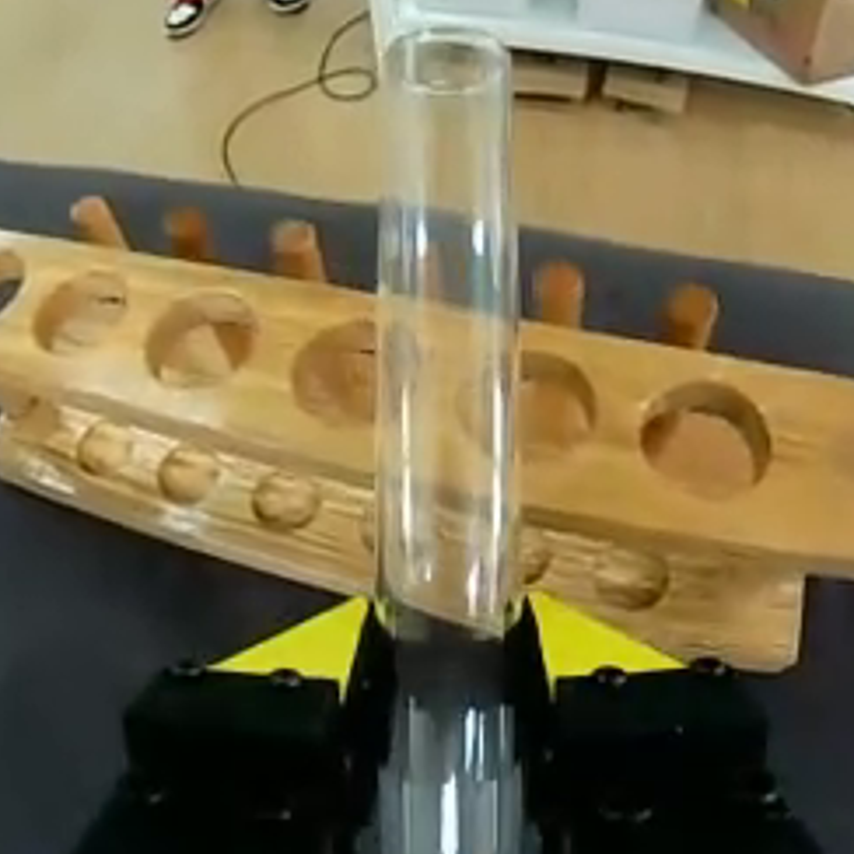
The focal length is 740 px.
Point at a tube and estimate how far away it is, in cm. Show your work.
Location: (449, 306)
Opposite edges: (376, 593), (519, 593)
Span in the image = 519 − 376 = 143 px
Physical span ≈ 2.0 cm
Depth = focal length × physical span / span in the image = 740 × 2.0 / 143 = 10.3 cm
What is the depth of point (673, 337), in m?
0.148
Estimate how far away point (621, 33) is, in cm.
135.6
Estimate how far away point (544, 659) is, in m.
0.085
